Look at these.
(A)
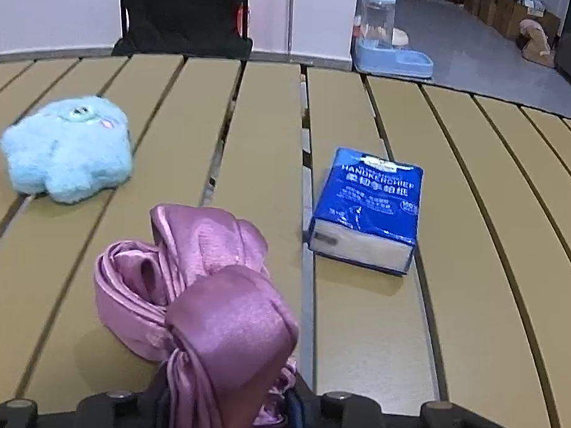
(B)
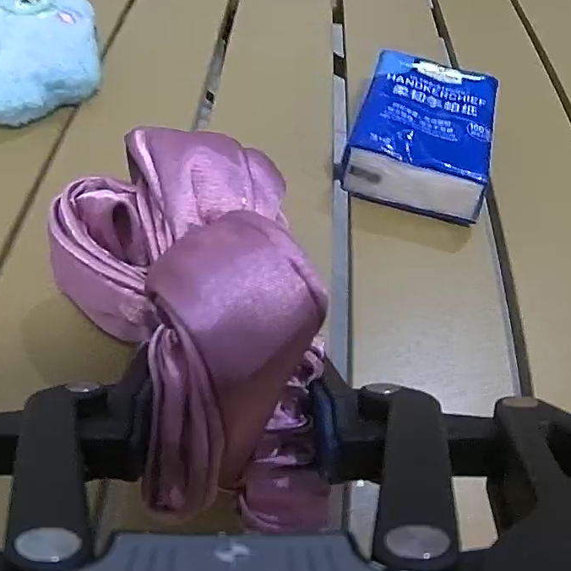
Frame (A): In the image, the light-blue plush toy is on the left.
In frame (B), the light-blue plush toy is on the left.
